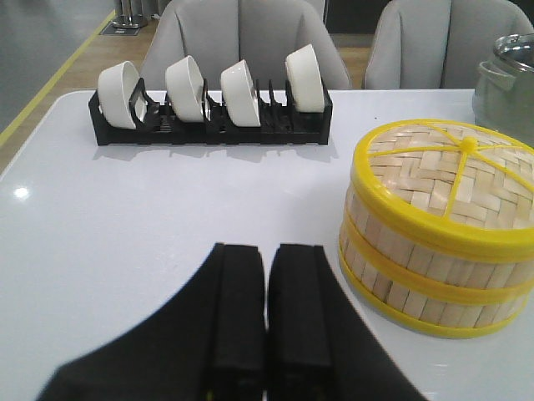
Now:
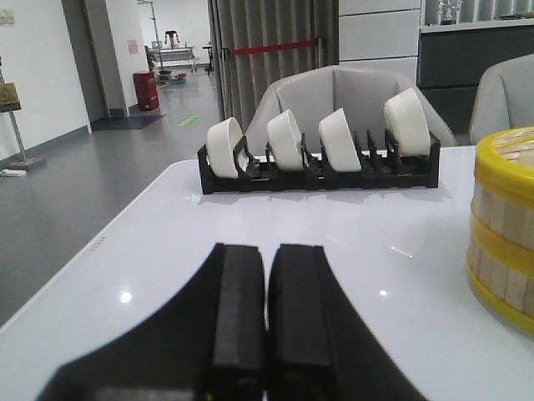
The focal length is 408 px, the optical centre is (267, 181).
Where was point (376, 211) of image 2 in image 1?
[271, 173]
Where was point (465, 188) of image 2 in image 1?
[351, 145]
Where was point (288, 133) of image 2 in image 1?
[187, 85]
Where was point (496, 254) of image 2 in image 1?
[358, 248]
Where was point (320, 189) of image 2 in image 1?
[221, 143]
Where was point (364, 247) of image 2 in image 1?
[257, 217]
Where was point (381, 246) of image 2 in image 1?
[272, 215]
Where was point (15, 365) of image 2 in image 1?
out of view
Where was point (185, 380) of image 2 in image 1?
on the gripper
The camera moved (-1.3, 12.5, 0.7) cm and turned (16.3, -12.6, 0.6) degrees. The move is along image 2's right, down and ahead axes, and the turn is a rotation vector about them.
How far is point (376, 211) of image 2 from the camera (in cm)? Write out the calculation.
Same point in image 1: (271, 173)
Lens distortion: small
Corrected for the turn = (271, 173) rotated by (-16.3, 12.6, -0.6) degrees = (365, 293)
Parallax in y = 293 - 211 = 82 px
Pixels from centre = 293 - 181 = 112 px
Depth = (focal length × move down - pixels from centre × move ahead) / parallax = (408 × 12.5 - 112 × 0.7) / 82 = (5100 - 78.4) / 82 = 5021.6 / 82 = 61.2 cm
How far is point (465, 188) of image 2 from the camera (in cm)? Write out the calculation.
Same point in image 1: (351, 145)
Lens distortion: small
Corrected for the turn = (351, 145) rotated by (-16.3, 12.6, -0.6) degrees = (454, 263)
Parallax in y = 263 - 188 = 75 px
Pixels from centre = 263 - 181 = 82 px
Depth = (focal length × move down - pixels from centre × move ahead) / parallax = (408 × 12.5 - 82 × 0.7) / 75 = (5100 - 57.4) / 75 = 5042.6 / 75 = 67.2 cm
